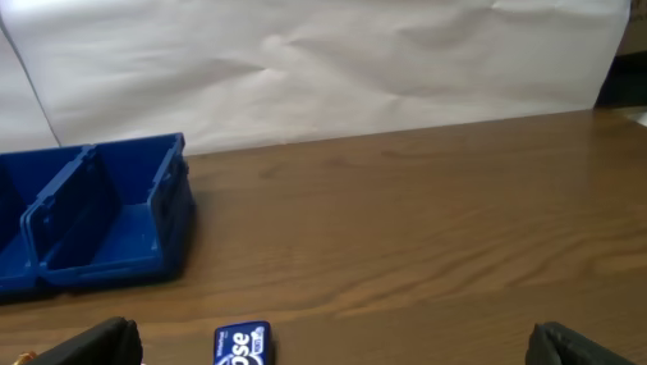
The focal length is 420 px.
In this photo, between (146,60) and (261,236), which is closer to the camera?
(261,236)

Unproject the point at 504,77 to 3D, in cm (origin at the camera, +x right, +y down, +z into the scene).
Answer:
(26.7, -15.5, 61.1)

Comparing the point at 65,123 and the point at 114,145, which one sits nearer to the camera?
the point at 114,145

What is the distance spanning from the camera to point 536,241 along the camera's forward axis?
0.38m

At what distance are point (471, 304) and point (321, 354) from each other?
123mm

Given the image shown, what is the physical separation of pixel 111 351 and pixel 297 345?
0.768 feet

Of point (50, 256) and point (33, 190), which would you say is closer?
point (50, 256)

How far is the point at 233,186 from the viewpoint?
524mm

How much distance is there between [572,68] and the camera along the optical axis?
0.61 meters

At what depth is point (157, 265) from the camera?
0.35 metres

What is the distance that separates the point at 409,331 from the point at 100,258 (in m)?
0.30

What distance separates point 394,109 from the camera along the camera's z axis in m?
0.62

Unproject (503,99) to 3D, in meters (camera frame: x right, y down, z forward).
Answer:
(0.273, -0.126, 0.628)

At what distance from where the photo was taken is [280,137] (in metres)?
0.62

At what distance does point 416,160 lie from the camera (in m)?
0.55

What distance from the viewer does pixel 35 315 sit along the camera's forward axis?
35.3 centimetres

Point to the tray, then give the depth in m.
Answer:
(60, 217), 0.369 m

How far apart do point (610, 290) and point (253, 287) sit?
0.956 ft
